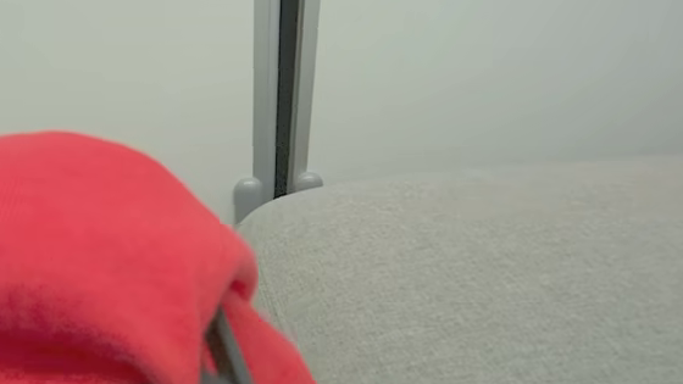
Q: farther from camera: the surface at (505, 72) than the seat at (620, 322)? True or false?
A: true
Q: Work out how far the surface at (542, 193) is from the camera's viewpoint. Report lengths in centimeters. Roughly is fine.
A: about 51 cm
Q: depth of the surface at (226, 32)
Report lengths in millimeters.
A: about 705 mm
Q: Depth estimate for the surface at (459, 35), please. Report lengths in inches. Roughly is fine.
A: about 32 in
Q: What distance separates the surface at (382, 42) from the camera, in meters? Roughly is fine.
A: about 0.78 m
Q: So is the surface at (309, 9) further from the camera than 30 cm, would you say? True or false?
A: true
